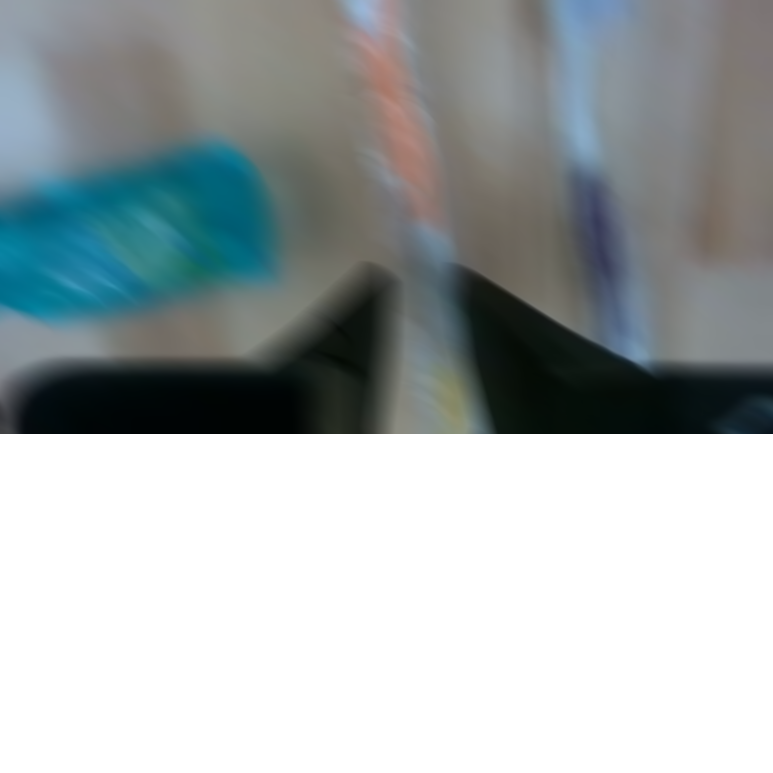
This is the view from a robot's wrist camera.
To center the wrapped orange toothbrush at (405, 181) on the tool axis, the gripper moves 0.005 meters left and 0.027 meters up.
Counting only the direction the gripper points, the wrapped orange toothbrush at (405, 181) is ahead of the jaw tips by 0.011 meters.
